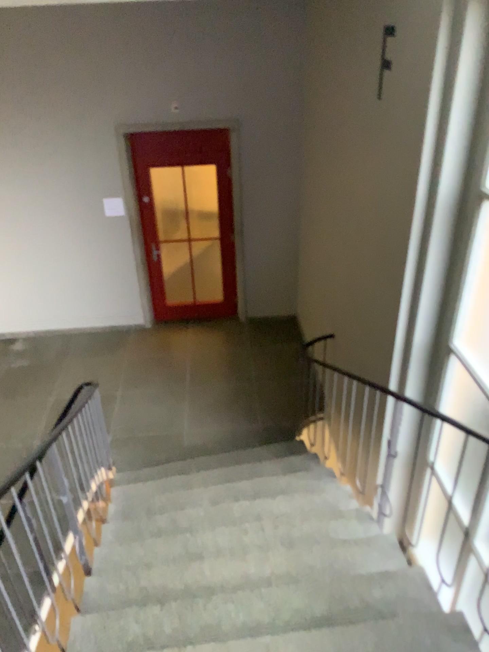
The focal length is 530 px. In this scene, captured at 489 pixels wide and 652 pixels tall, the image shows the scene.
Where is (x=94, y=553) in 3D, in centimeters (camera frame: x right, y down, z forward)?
(-83, 130, 296)

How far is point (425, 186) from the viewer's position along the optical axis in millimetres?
2732

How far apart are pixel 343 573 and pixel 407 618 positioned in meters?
0.42

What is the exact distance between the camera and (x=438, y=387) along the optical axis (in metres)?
3.12

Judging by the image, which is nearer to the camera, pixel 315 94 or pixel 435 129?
pixel 435 129

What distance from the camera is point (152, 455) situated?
4559mm

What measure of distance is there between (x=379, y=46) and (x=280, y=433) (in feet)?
10.5

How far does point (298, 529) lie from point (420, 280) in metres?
1.56

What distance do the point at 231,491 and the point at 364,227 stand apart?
6.72 ft

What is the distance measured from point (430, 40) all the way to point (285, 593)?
261cm

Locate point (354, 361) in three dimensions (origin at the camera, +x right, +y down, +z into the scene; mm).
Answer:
(859, 332, 4137)

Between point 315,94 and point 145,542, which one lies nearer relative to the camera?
point 145,542

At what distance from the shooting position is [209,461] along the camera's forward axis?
436 centimetres

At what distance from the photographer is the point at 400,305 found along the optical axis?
121 inches

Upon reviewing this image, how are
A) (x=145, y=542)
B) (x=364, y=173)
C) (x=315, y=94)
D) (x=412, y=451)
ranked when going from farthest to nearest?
(x=315, y=94)
(x=364, y=173)
(x=412, y=451)
(x=145, y=542)

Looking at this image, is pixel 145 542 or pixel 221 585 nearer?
pixel 221 585

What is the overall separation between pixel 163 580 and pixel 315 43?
455cm

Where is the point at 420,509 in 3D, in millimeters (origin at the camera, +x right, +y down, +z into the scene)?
(1107, 1192, 3334)

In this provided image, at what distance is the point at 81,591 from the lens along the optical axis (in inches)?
102

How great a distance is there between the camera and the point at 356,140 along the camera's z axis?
3.76m

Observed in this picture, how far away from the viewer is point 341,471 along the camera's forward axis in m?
3.95

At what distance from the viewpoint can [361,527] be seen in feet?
9.75

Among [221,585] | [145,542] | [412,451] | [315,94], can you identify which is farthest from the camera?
[315,94]
